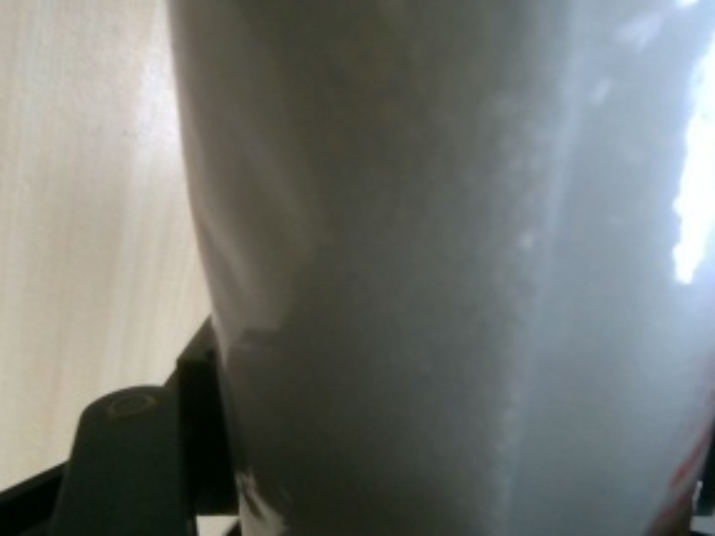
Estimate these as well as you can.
camera-to-point (168, 330) distance (cm): 27.6
depth to point (163, 275) (cm): 26.1
farther from lens, point (402, 447) or point (153, 88): point (153, 88)
range offset point (148, 105) behind point (26, 95) (cm): 5.5
